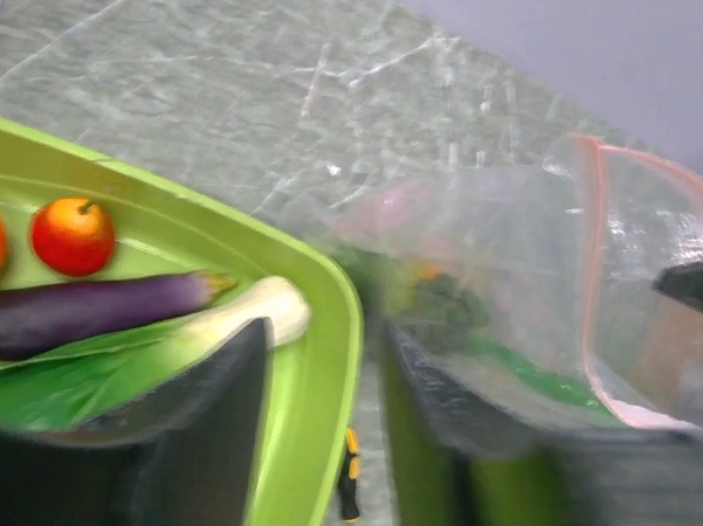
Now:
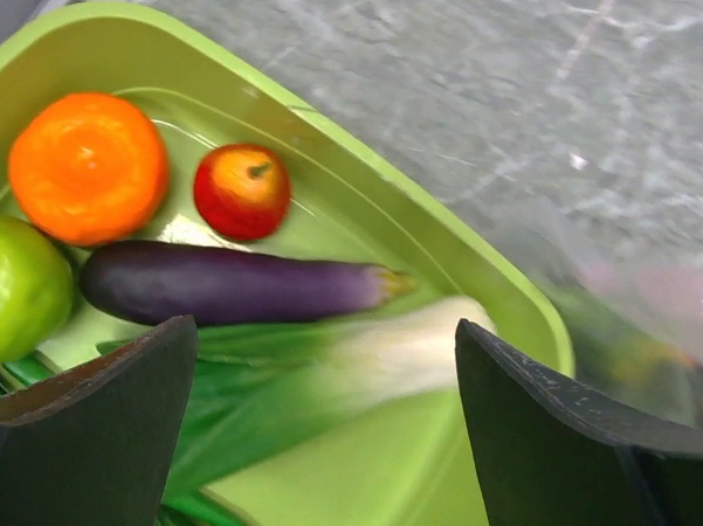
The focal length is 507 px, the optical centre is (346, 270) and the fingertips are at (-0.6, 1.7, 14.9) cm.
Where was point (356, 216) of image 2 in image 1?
[175, 241]
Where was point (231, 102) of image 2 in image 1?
[47, 172]
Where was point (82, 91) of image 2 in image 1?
out of view
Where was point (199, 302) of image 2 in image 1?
[56, 323]
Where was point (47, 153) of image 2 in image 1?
out of view
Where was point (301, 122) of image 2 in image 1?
[108, 171]
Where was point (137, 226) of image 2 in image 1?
out of view
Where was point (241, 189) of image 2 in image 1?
[73, 224]
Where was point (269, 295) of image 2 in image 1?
[117, 306]
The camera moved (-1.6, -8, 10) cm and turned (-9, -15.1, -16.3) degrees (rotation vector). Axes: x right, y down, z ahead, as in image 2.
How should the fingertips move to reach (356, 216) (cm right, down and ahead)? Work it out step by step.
Same point in image 1: (175, 241)
Lens distortion: small
Corrected for the turn = (175, 241) rotated by (9, 15.1, 16.3) degrees = (336, 136)
Disparity in y = 136 - 216 = -80 px
Pixels from centre = 136 - 270 = -134 px
Depth = (focal length * move down - pixels from centre * move ahead) / disparity = (507 * (-8) - (-134) * 10) / (-80) = (-4056 - (-1340)) / (-80) = -2716 / (-80) = 34.0 cm
Right of the camera = (x - centre x) * depth / focal length = (356 - 346) * 34.0 / 507 = 0.7 cm
Down from the camera = (y - centre y) * depth / focal length = (216 - 270) * 34.0 / 507 = -3.6 cm
From the fingertips = (right, down, depth) - fingertips = (0.7, -3.6, 34.0) - (-0.6, 1.7, 14.9) = (1.3, -5.3, 19.1) cm
Would closing now pinch that exact spot? no
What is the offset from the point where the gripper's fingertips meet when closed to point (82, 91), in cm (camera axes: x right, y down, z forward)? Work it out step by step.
Same point in image 1: out of view, so can't triangulate
Depth ~ 28.1 cm
Right of the camera ~ -14.8 cm
Down from the camera ~ -10.1 cm
From the fingertips = (right, down, depth) - fingertips = (-14.8, -10.1, 28.1) - (-0.6, 1.7, 14.9) = (-14.2, -11.8, 13.2) cm
Would closing now pinch that exact spot? no
